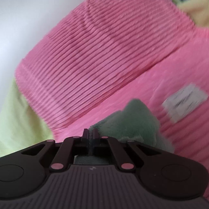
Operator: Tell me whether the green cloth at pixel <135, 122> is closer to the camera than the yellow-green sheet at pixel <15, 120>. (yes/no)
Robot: Yes.
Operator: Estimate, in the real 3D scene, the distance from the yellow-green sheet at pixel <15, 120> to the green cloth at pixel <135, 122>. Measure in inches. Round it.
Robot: Looks like 33 inches.
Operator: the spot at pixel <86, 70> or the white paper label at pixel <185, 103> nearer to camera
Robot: It looks like the white paper label at pixel <185, 103> is nearer.
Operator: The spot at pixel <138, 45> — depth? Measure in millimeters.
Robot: The depth is 401 millimeters.
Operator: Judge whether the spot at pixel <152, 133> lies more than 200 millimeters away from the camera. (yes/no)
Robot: No.
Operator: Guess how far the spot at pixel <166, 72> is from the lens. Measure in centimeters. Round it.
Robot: It's about 32 centimeters away.
